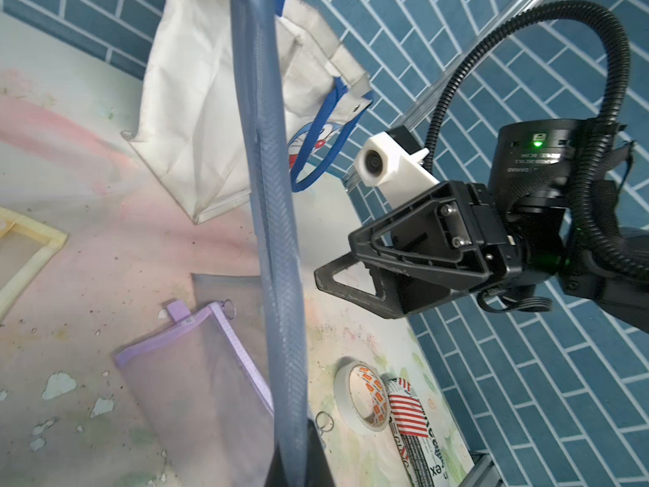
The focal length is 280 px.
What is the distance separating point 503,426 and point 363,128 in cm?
71.7

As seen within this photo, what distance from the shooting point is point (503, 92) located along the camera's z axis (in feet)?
2.218

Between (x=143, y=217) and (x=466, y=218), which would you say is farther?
(x=143, y=217)

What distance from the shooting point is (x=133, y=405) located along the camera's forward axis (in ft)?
0.730

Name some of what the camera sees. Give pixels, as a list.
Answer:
- pouch [274, 254]

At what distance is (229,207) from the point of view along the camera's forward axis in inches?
16.91

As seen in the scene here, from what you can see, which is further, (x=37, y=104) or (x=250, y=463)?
(x=37, y=104)

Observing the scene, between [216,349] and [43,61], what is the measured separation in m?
0.411

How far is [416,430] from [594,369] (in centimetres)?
35.1

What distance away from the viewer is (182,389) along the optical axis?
0.840ft

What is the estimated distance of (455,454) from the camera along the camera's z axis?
532 mm

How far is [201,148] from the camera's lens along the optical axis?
356 mm

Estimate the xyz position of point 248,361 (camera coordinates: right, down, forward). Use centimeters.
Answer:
(-9.0, 13.0, 31.9)

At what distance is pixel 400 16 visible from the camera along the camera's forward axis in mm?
583

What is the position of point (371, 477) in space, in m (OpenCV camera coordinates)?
(0.061, 0.287, 0.359)

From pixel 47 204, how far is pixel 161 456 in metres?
0.252

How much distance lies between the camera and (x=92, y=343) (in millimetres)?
225
